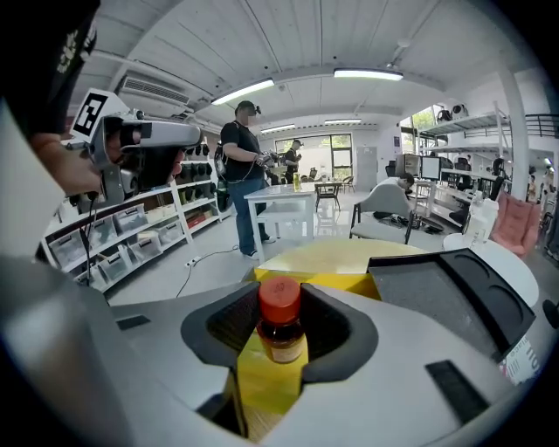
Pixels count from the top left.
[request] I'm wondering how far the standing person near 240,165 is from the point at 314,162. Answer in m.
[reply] Estimated: 4.90m.
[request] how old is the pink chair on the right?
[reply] Can't tell the chair's age from a photo.
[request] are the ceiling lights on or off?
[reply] The ceiling lights are on.
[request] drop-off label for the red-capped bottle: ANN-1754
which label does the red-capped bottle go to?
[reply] ANN-1754
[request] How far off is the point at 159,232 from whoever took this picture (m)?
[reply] Roughly 1.65m.
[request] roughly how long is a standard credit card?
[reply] about 8.6 cm
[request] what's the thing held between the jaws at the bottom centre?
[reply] a small bottle with a red cap
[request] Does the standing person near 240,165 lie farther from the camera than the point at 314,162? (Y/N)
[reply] N
